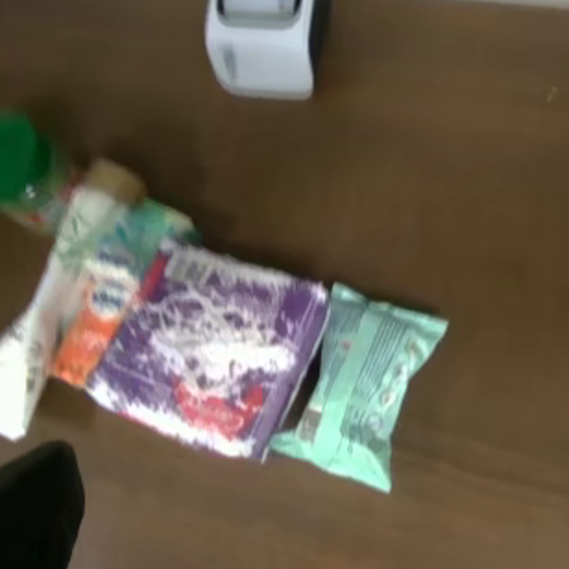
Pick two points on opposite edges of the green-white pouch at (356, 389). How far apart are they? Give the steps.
True size ~ 11.7 cm
Opposite edges: (328, 472), (387, 303)
Size in the image = sqrt((387 - 328)**2 + (472 - 303)**2) = 179 px
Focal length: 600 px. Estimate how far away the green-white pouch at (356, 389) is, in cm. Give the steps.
Depth = focal length * true size / size in the image = 600 * 11.7 / 179 = 39.2 cm
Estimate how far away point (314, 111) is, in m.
0.521
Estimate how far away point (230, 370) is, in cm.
38.1
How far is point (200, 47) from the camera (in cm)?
56.6
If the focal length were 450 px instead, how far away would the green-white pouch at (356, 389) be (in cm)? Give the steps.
Depth = focal length * true size / size in the image = 450 * 11.7 / 179 = 29.4 cm
